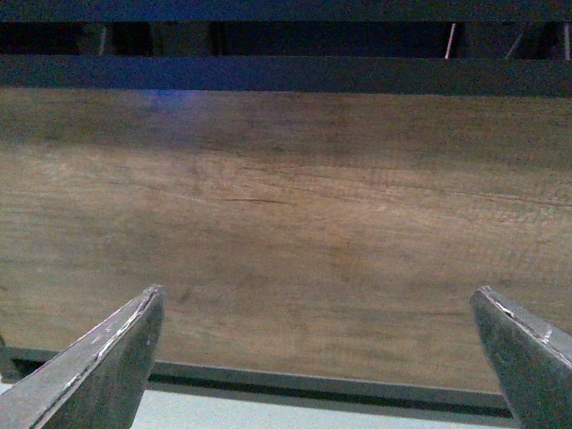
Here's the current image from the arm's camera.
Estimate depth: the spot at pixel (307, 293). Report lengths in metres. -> 0.446
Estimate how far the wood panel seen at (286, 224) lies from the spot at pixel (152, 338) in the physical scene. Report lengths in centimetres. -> 30.9
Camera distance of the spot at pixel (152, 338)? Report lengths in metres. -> 0.093
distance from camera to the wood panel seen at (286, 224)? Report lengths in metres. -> 0.400
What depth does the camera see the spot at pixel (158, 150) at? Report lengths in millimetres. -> 376
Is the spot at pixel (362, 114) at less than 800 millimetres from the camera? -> yes
